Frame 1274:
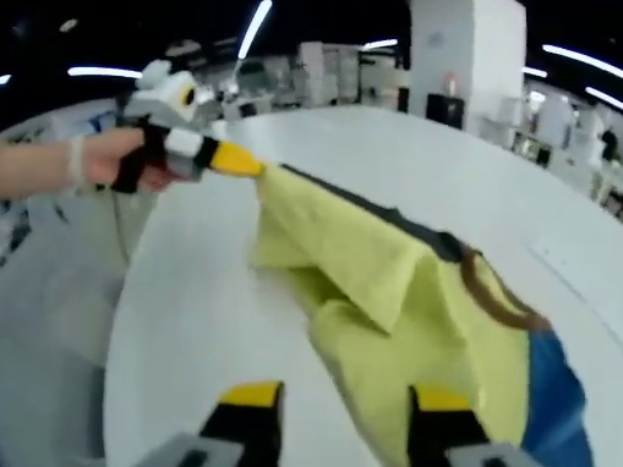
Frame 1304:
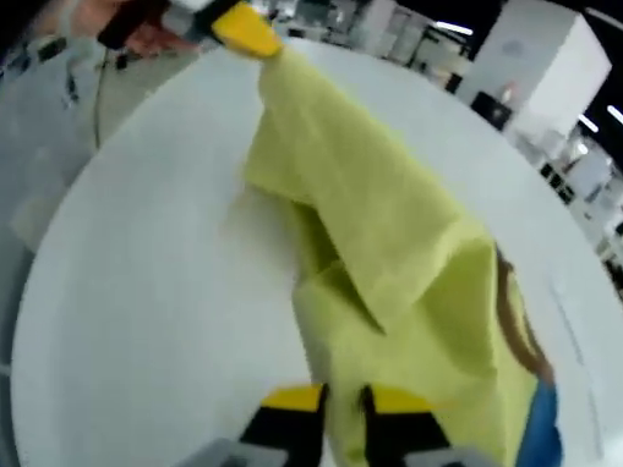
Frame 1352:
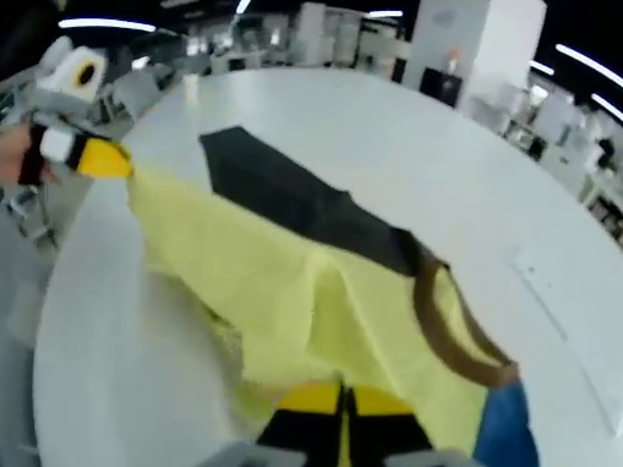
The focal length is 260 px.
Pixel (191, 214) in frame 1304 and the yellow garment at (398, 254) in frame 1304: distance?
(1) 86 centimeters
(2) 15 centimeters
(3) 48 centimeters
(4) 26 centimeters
2

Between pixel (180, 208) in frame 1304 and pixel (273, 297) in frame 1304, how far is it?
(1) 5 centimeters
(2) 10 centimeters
2

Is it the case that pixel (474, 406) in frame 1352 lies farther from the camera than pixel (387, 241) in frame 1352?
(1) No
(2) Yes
1

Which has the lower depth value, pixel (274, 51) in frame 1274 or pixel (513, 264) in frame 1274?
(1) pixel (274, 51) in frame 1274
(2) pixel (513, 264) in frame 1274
2

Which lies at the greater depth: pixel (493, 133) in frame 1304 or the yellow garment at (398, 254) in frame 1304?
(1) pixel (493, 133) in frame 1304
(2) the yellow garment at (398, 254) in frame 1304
1

